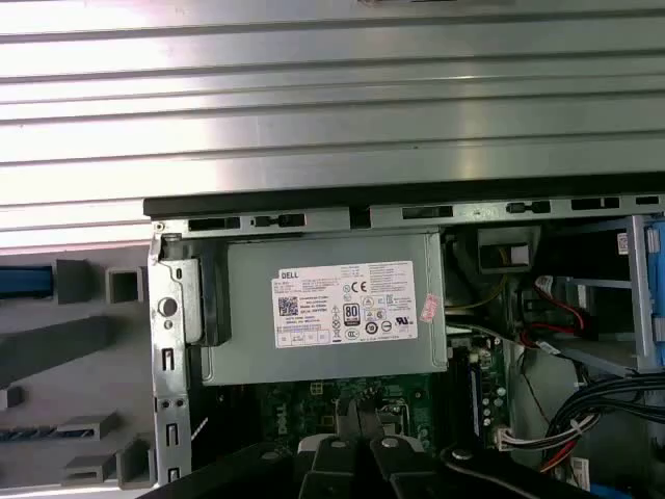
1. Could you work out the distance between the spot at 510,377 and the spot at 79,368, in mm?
387
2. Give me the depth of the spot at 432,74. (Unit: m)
0.39
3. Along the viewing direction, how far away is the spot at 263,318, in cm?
22
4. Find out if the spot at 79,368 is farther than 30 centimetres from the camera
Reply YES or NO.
YES
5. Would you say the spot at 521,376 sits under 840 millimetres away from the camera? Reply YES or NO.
YES
